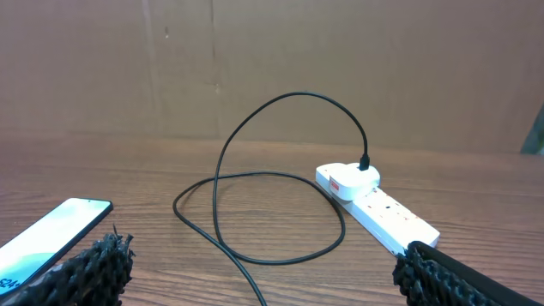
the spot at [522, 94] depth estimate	54.8 cm
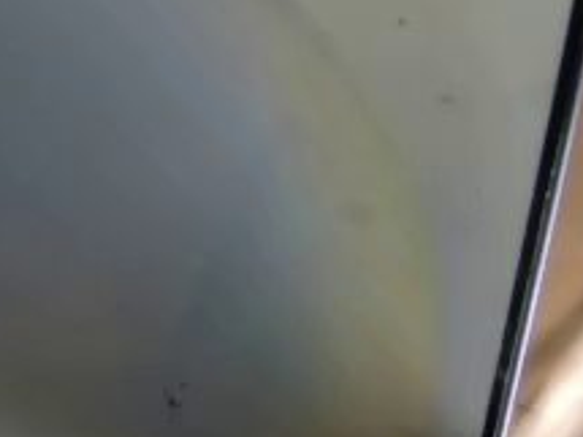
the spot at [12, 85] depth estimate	6.6 cm
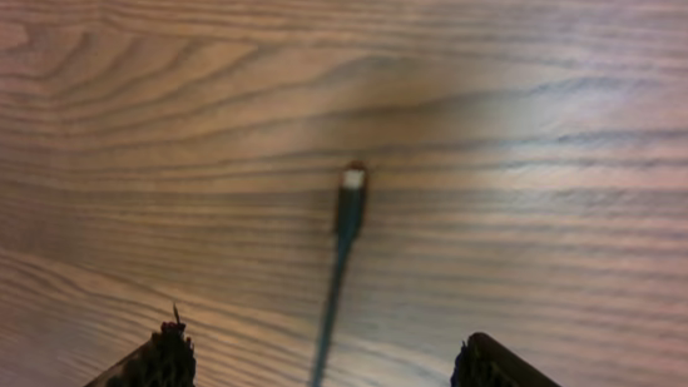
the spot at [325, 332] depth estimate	18.2 cm
